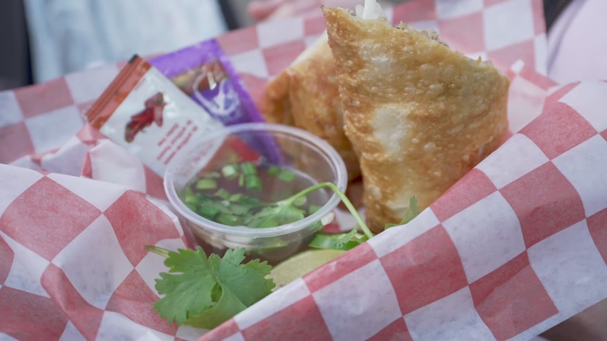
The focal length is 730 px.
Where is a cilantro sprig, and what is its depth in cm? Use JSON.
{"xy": [209, 286], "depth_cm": 21.6}
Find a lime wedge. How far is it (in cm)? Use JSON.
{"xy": [301, 265], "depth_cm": 23.7}
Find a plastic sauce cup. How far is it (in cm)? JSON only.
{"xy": [273, 152], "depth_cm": 30.7}
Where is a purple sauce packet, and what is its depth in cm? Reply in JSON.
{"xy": [215, 88], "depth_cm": 31.3}
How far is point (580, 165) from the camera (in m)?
0.213
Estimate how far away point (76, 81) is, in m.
0.309
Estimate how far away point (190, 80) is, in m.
0.309
